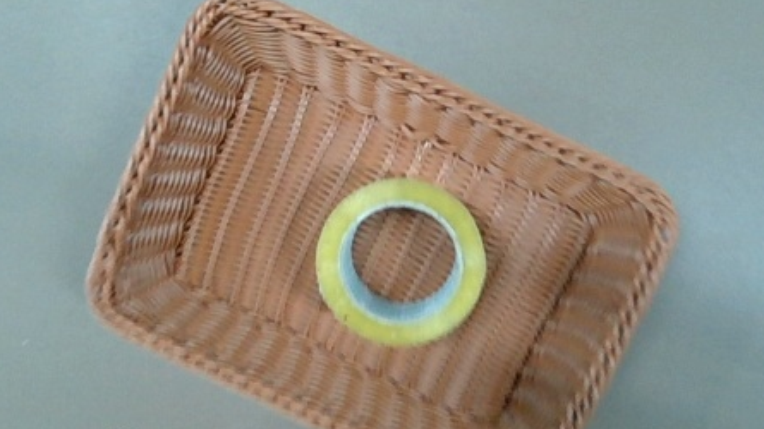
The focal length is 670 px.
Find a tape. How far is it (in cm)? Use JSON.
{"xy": [337, 268], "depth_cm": 44.5}
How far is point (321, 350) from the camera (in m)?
0.50
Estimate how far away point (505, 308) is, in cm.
48.8
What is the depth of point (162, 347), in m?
0.45
